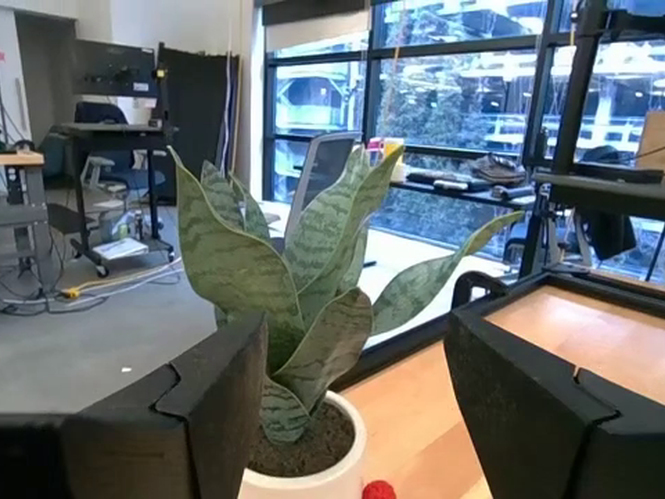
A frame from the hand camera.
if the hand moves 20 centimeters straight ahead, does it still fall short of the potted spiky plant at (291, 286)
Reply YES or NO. NO
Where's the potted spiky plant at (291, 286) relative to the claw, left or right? Left, I think.
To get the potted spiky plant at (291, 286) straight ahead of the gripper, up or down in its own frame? You'd move down.
